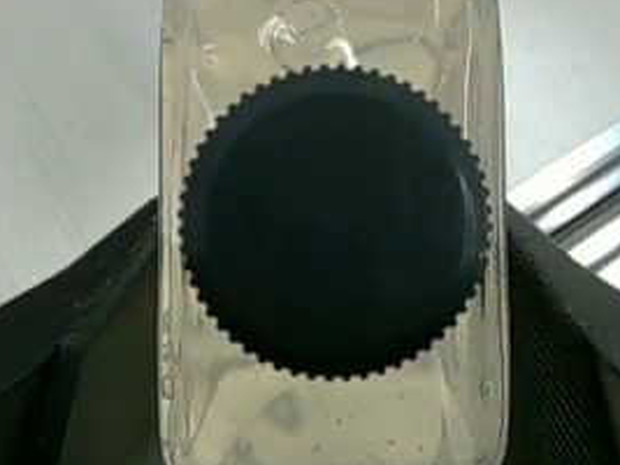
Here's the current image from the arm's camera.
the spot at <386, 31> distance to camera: 111 millimetres
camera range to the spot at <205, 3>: 113 millimetres
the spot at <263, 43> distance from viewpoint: 112 millimetres
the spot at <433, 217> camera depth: 100 millimetres
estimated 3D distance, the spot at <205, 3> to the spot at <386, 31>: 23 millimetres
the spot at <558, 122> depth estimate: 416 millimetres
